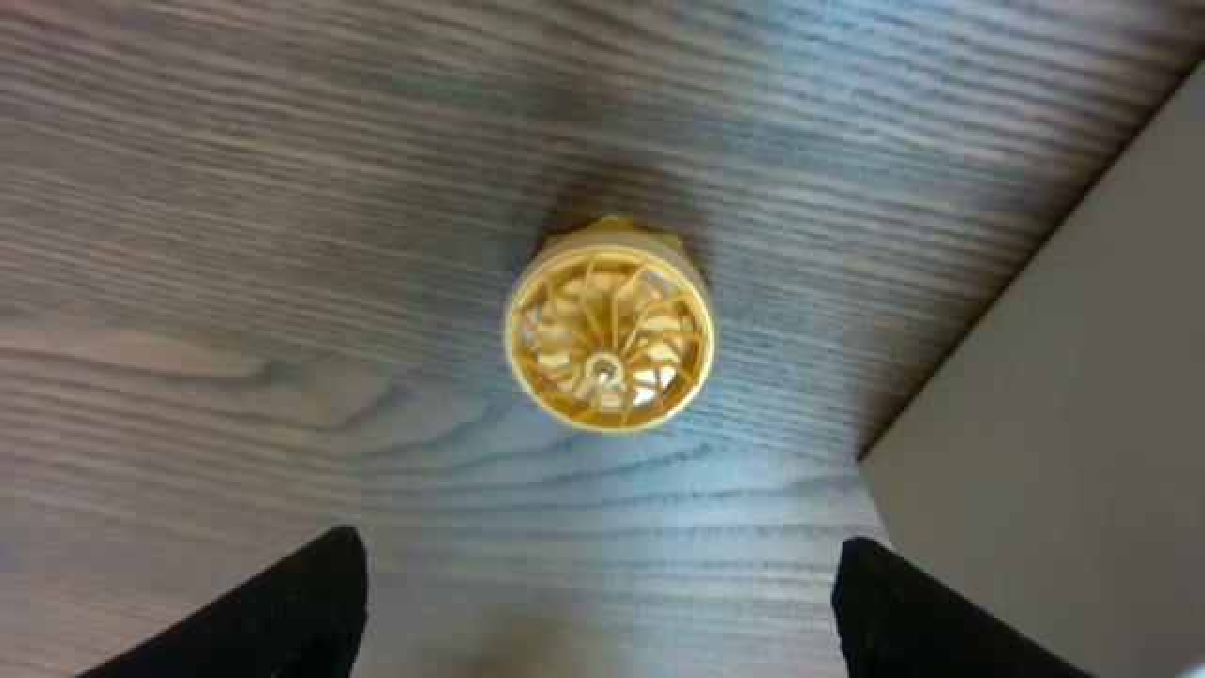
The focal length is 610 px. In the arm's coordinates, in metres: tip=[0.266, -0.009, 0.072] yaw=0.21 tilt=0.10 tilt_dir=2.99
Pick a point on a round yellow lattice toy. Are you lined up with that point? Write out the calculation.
Round yellow lattice toy: at (609, 330)
Going straight down, the gripper lands at: (623, 390)
Error right in the image ≈ -0.004 m
Error up in the image ≈ 0.014 m
Image right, in the arm's axes = (cos(yaw), sin(yaw)) = (cos(0.21), sin(0.21)) = (0.978, 0.208)
Image up, in the arm's axes = (-sin(yaw), cos(yaw)) = (-0.208, 0.978)
Move = error right × image right + error up × image up = -0.004 × (0.978, 0.208) + 0.014 × (-0.208, 0.978) = (-0.007, 0.013) m
New position = tip + move = (0.266, -0.009) + (-0.007, 0.013) = (0.259, 0.004) m
Distance to move = √((-0.007)² + 0.013²) = 0.015 m
Lined up (within 0.02 m)? 0.015 < 0.02, so yes
